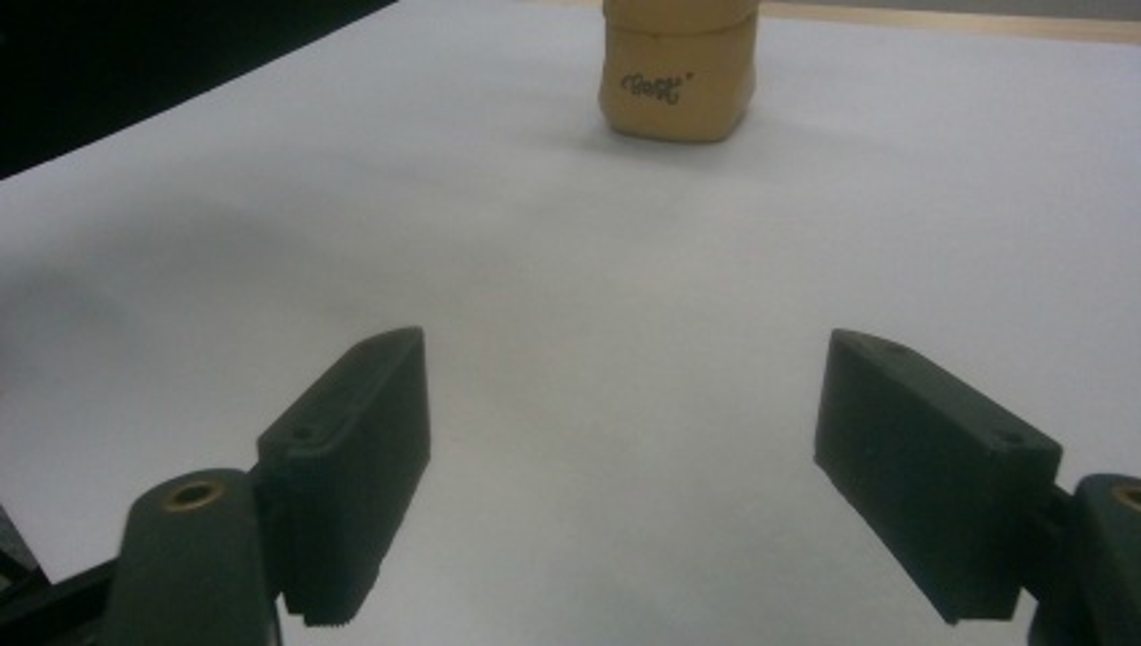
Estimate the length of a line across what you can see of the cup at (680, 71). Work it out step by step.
Real span ≈ 7.7 cm
Opposite edges: (604, 71), (754, 71)
Apparent span = 754 - 604 = 150 px
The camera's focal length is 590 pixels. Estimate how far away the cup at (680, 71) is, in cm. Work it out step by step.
Depth = focal length · real span / apparent span = 590 · 7.7 / 150 = 30.3 cm
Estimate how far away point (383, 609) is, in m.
0.158
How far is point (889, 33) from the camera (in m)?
0.385
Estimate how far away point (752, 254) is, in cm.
24.3
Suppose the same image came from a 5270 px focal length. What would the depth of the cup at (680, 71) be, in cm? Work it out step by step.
Depth = focal length · real span / apparent span = 5270 · 7.7 / 150 = 270.5 cm
